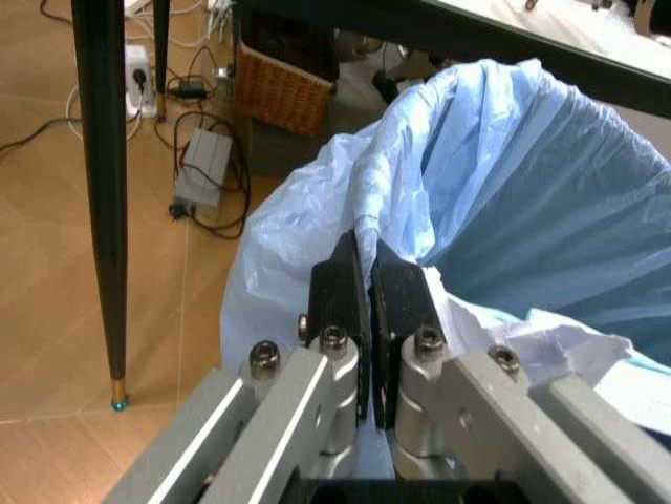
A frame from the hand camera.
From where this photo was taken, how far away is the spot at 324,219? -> 15.7 cm
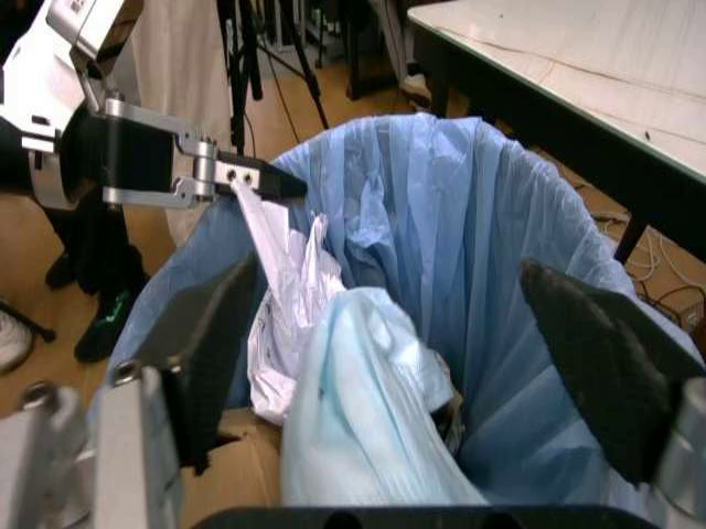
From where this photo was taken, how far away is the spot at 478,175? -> 20.6 cm
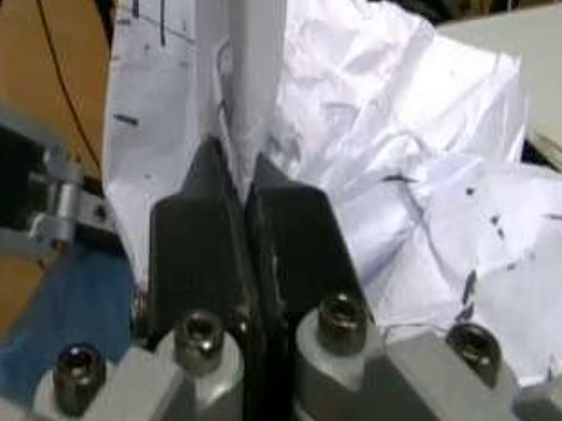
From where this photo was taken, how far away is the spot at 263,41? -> 12.0 cm
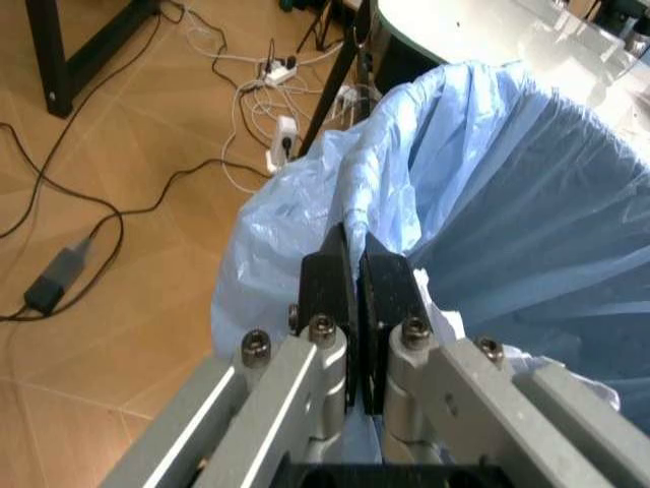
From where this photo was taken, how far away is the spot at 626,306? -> 19.3 cm
